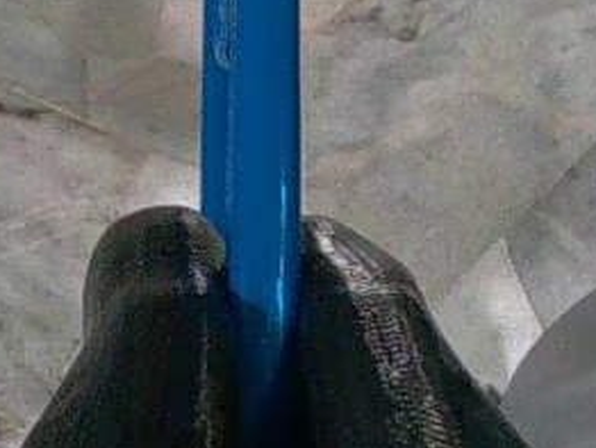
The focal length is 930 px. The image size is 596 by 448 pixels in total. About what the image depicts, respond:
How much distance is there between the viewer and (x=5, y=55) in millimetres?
987

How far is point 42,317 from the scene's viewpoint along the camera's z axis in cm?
84.8

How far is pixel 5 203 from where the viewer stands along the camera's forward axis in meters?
0.899

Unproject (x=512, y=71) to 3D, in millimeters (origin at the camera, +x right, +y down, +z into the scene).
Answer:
(225, -162, 1016)

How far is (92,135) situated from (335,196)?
0.258 meters

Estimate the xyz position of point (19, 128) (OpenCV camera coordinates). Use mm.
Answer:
(-292, -100, 943)

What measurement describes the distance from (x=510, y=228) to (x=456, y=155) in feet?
0.306

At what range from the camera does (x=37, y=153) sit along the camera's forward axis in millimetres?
929

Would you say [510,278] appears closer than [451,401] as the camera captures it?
No

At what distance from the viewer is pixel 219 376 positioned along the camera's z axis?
0.065 meters

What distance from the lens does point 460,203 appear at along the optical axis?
0.933 metres

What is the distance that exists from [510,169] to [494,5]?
8.46 inches

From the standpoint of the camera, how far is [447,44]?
1.028m

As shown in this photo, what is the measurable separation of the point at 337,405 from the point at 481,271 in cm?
84.9

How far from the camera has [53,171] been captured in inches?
36.24
